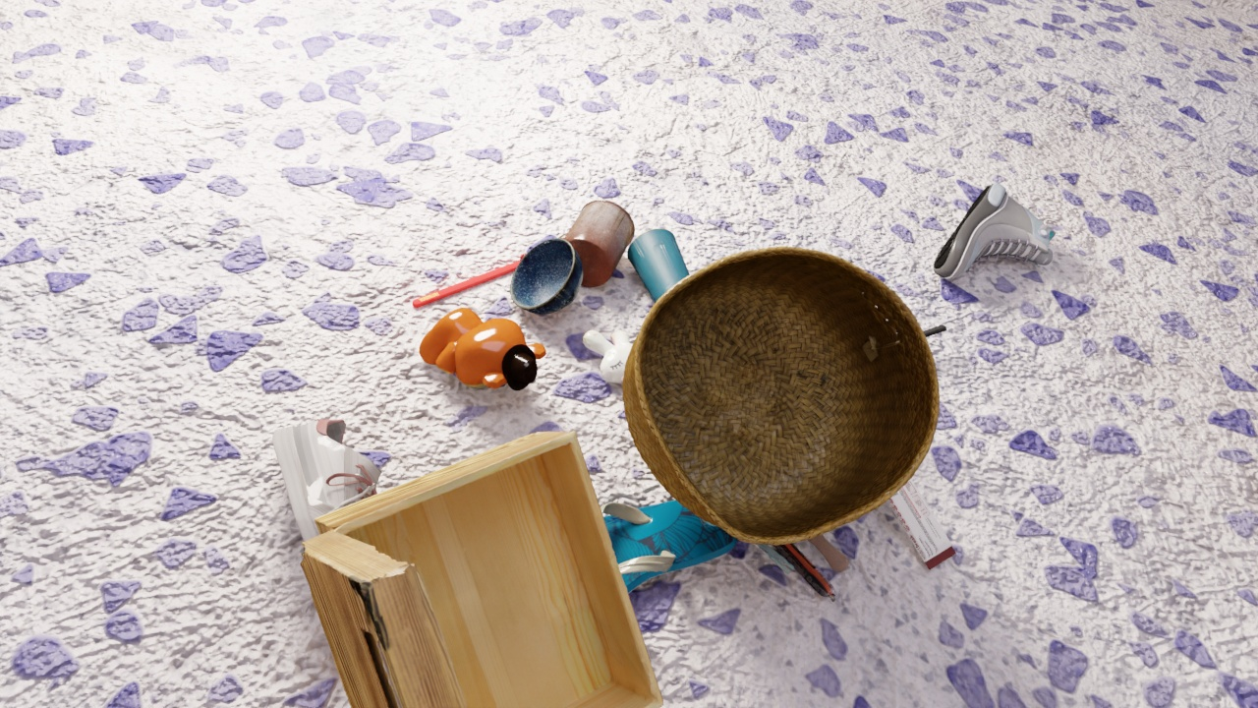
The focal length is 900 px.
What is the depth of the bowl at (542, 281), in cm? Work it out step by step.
Opposite edges: (546, 239), (546, 314)
Real size across the line of sight: about 10.6 cm
Size in pixels = 314 - 239 = 75 px
Distance = focal length * real size / size in pixels = 900 * 10.6 / 75 = 127.2 cm
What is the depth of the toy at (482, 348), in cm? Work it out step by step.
Opposite edges: (426, 333), (535, 378)
Real size across the line of sight: about 15.1 cm
Size in pixels = sqrt((535 - 426)^2 + (378 - 333)^2) = 118 px
Distance = focal length * real size / size in pixels = 900 * 15.1 / 118 = 115.2 cm
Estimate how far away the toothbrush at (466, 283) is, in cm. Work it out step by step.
Opposite edges: (412, 305), (518, 265)
Real size across the line of sight: about 16.4 cm
Size in pixels = sqrt((518 - 412)^2 + (305 - 265)^2) = 113 px
Distance = focal length * real size / size in pixels = 900 * 16.4 / 113 = 130.6 cm
